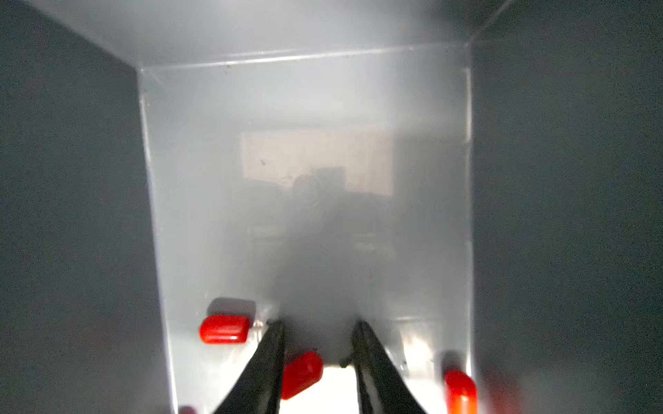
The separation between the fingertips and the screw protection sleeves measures 1.5 cm.
